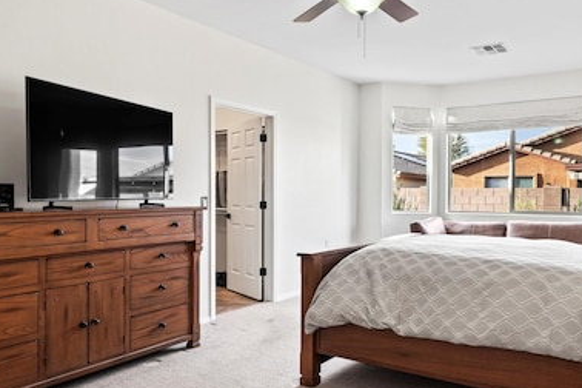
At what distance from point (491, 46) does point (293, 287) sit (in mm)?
3320

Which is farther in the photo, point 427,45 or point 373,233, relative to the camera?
point 373,233

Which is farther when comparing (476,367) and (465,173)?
(465,173)

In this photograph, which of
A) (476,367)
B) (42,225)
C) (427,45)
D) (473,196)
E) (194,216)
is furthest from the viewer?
(473,196)

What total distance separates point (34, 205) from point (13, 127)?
496 mm

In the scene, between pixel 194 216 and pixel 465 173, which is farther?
pixel 465 173

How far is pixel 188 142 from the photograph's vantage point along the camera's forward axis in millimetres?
4314

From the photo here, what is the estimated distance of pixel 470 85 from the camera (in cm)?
626

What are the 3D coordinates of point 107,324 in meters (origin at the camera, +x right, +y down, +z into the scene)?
(-1.11, 0.80, 3.16)

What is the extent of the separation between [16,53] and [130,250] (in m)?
1.39

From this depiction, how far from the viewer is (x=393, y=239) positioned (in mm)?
3624

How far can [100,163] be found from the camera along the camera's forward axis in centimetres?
327

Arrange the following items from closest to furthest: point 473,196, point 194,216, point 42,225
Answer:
point 42,225 < point 194,216 < point 473,196

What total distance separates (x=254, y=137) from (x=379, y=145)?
1.92 metres

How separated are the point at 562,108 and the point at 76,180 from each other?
5.28 metres

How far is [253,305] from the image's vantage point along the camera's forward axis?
16.6ft

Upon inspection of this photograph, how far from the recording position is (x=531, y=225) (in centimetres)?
541

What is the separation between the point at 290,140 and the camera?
17.7 feet

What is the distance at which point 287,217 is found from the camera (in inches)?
212

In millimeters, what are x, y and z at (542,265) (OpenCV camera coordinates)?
(1298, 370, 2351)

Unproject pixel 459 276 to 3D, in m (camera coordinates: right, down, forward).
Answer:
(0.90, 0.44, 2.50)

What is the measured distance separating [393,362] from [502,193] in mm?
4208

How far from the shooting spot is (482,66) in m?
5.40
